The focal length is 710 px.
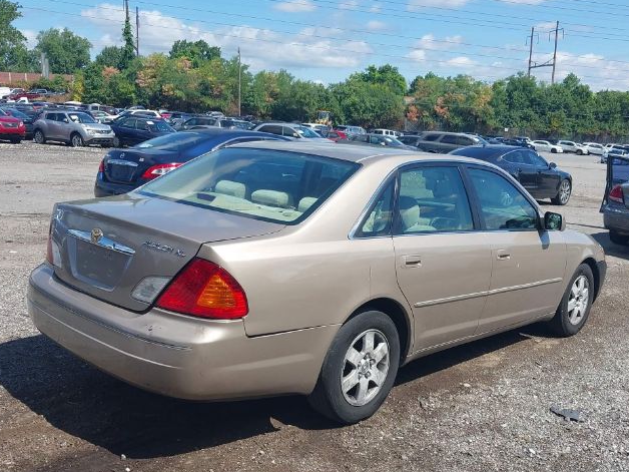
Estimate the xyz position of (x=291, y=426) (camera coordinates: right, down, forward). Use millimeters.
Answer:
(-135, 1139, 4241)

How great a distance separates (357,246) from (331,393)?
85 cm

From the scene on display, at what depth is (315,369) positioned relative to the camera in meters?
3.92

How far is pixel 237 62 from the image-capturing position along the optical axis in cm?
7470

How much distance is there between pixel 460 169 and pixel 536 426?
1.89 m

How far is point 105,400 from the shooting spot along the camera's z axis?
4.42 m

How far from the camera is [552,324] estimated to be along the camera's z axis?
20.8 feet

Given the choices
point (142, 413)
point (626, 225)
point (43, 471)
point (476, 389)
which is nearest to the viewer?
point (43, 471)

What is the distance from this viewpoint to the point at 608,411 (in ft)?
15.8

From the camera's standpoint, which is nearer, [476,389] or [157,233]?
[157,233]

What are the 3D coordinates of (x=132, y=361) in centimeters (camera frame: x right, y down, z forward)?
(-91, 63, 358)

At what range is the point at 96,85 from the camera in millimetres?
78786

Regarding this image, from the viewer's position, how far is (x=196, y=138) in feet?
37.1

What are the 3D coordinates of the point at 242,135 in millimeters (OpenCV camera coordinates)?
(-1153, -1614, 11524)

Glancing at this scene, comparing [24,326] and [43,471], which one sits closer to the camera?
[43,471]

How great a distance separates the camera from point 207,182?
4.79m

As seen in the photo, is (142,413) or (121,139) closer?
(142,413)

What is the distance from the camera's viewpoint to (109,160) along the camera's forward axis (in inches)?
410

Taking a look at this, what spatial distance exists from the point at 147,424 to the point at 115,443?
284 millimetres

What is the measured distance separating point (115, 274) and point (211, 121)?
1328 inches

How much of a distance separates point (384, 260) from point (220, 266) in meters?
1.12

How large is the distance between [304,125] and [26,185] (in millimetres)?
21608

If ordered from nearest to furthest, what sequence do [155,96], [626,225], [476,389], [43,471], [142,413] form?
[43,471] < [142,413] < [476,389] < [626,225] < [155,96]
